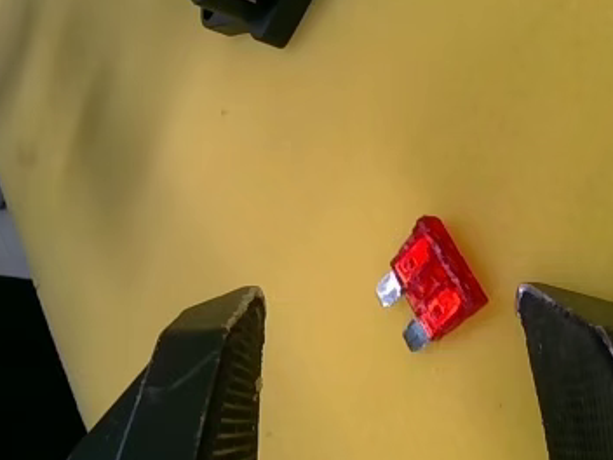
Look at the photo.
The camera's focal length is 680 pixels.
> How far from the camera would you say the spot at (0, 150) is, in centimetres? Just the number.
34.3
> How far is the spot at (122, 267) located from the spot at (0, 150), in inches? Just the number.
6.4
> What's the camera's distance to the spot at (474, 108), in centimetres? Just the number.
11.5
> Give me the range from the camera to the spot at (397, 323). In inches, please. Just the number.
4.9
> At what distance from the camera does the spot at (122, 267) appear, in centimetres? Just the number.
21.9
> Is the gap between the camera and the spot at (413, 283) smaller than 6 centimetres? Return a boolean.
false
